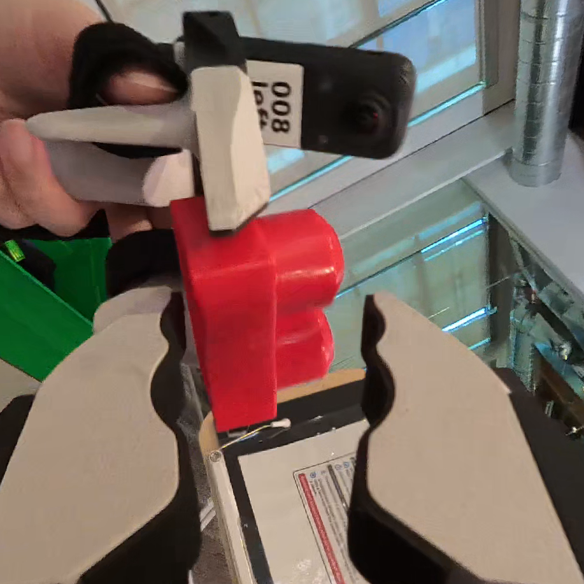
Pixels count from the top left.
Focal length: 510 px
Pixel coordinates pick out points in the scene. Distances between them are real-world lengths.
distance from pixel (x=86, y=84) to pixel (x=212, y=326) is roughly 8.7 centimeters
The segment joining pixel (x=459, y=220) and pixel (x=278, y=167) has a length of 193.8 centimeters.
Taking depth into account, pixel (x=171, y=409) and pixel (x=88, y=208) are 13.0 centimeters apart.
